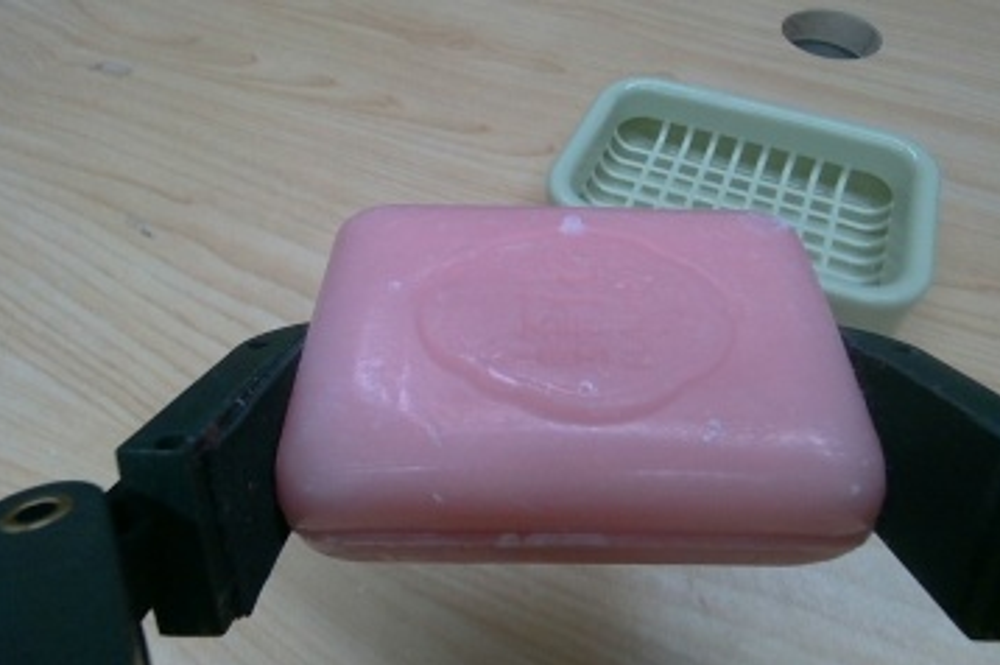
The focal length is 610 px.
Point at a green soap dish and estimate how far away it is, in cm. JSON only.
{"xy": [752, 183], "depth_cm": 23.1}
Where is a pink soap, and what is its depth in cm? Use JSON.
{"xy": [576, 384], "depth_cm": 7.4}
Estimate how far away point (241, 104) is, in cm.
28.4
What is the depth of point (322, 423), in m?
0.07
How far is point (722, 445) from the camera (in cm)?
7.0
